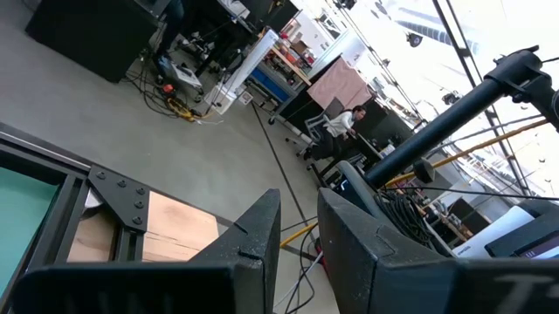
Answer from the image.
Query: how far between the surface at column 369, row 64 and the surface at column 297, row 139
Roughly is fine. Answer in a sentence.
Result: From the surface at column 369, row 64 to the surface at column 297, row 139 it is 1.8 m.
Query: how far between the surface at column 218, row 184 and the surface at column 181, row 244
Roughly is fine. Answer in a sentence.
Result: From the surface at column 218, row 184 to the surface at column 181, row 244 it is 1.9 m.
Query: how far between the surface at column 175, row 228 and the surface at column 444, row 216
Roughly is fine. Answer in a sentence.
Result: From the surface at column 175, row 228 to the surface at column 444, row 216 it is 5.9 m.
